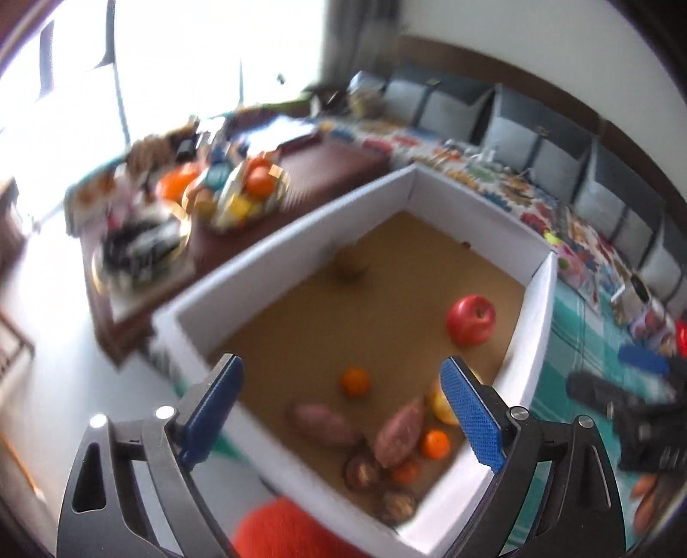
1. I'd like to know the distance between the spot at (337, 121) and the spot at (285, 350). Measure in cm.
121.8
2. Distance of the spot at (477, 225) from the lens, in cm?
42.5
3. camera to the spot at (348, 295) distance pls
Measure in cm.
36.1
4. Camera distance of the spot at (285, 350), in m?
0.300
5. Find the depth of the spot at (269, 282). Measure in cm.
30.6
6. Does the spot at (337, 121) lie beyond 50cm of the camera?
Yes
